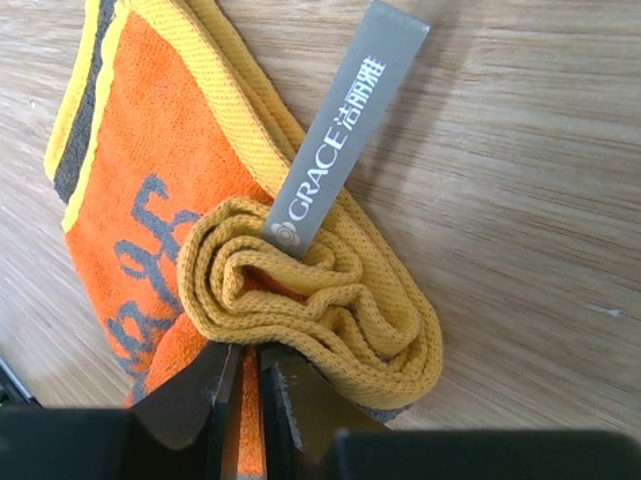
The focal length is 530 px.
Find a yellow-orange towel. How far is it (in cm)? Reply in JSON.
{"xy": [174, 142], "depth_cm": 15.7}
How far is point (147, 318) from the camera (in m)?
0.196
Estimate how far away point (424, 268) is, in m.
0.121
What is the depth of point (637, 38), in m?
0.080
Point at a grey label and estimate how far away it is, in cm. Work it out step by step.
Pixel: (387, 38)
Edges: (279, 247), (402, 13)
Size in pixels = √((402 − 279)² + (247 − 13)²) = 264 px
True size ≈ 5.4 cm
Distance from the camera = focal length × true size ÷ size in pixels = 530 × 5.4 ÷ 264 = 10.8 cm
